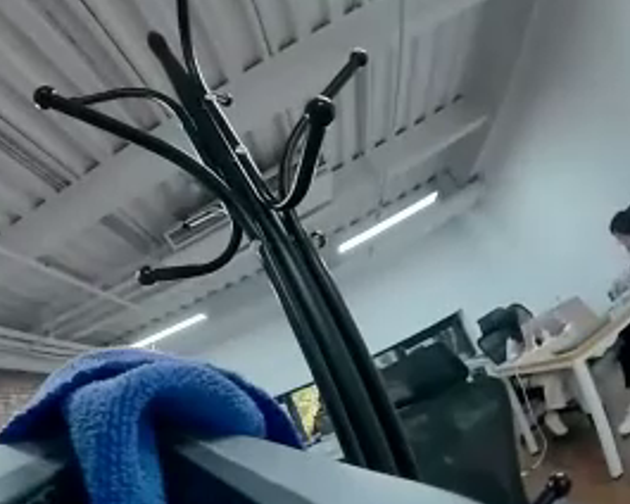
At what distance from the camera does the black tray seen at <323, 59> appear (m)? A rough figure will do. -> Not in frame
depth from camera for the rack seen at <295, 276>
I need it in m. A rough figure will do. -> Around 0.3 m
